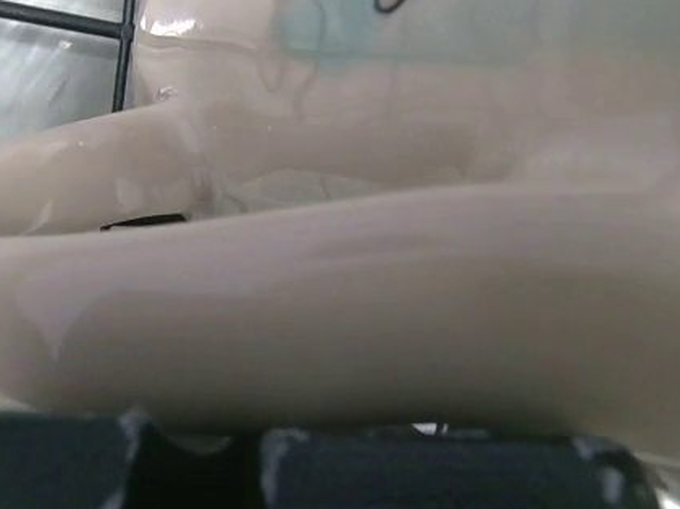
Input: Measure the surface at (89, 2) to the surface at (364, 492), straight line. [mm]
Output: about 133 millimeters
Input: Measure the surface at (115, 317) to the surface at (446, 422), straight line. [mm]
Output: about 36 millimeters
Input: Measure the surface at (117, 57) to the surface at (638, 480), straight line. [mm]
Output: about 136 millimeters
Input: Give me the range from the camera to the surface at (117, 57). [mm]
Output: about 139 millimeters
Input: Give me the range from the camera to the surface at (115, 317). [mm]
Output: about 64 millimeters
